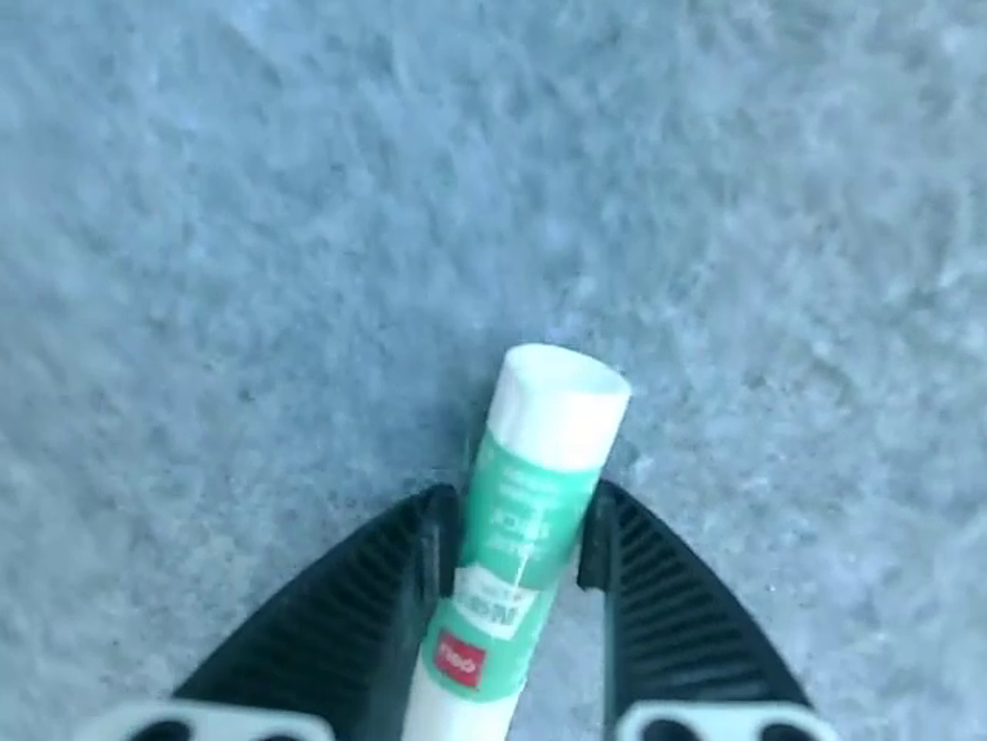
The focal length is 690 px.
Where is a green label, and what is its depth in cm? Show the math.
Pixel: (526, 510)
Edge pixels: (459, 558), (554, 591)
Span in the image = sqrt((554 - 459)^2 + (591 - 558)^2) = 101 px
Real span: about 1.9 cm
Distance = focal length * real span / span in the image = 690 * 1.9 / 101 = 13.0 cm
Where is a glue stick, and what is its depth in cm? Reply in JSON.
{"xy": [560, 402], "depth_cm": 12.0}
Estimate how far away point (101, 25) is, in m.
0.127
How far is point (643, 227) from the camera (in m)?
0.131
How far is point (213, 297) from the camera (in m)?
0.142
